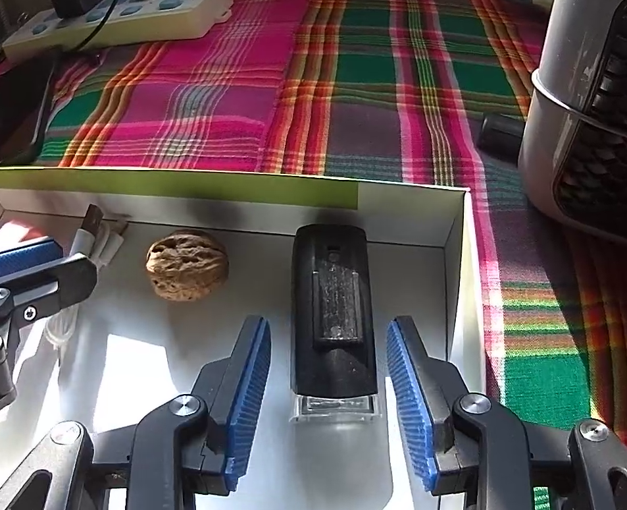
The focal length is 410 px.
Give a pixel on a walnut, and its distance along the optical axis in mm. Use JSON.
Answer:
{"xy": [187, 269], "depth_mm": 134}

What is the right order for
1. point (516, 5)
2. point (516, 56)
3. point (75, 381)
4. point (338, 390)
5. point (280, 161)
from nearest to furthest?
1. point (338, 390)
2. point (75, 381)
3. point (280, 161)
4. point (516, 56)
5. point (516, 5)

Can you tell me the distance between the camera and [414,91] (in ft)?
0.71

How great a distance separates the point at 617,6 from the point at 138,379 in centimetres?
20.3

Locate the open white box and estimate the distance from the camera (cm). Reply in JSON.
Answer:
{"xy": [464, 257], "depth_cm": 12.4}

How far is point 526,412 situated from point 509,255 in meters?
0.07

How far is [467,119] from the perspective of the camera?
0.662 feet

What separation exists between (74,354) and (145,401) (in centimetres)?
3.9

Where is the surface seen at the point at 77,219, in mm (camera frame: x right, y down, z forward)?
(-118, -16, 177)

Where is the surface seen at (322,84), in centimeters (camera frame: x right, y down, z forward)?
(0.5, -10.0, 22.4)

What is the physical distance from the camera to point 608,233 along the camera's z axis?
13.8 centimetres

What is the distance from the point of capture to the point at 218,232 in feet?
0.54

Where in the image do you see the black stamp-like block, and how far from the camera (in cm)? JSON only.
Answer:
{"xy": [332, 304], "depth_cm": 12.5}

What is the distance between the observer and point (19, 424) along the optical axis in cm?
12.5

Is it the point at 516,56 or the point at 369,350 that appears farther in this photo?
the point at 516,56

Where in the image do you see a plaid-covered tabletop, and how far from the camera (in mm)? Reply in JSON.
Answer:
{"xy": [380, 93], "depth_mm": 218}

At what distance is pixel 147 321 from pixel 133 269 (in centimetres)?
2.6

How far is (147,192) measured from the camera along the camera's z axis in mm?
152

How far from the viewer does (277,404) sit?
0.426 feet

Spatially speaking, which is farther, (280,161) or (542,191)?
(280,161)

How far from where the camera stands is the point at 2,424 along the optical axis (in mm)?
125
